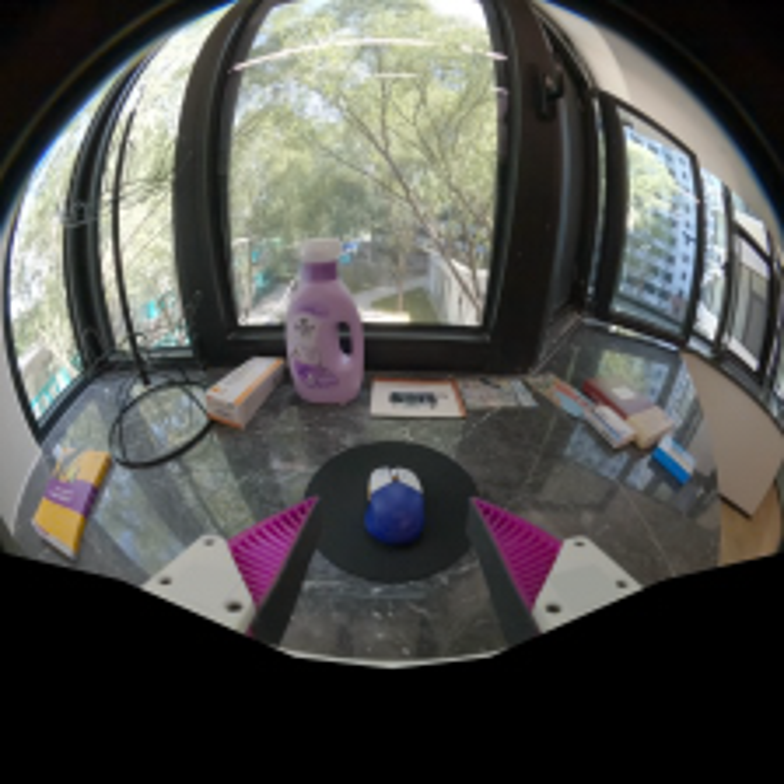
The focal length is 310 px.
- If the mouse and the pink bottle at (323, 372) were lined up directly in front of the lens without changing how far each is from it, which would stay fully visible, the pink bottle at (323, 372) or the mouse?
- the mouse
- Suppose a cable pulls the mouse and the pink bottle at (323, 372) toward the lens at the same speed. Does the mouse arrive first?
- yes
